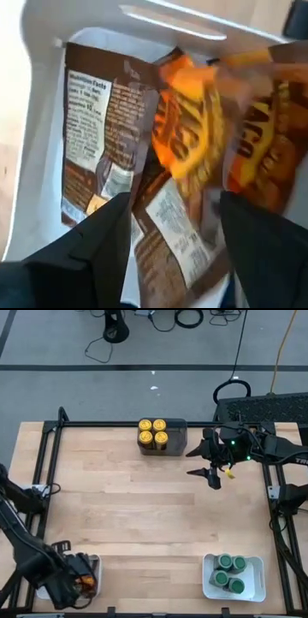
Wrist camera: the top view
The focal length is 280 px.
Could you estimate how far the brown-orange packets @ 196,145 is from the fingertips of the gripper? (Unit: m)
0.034 metres.
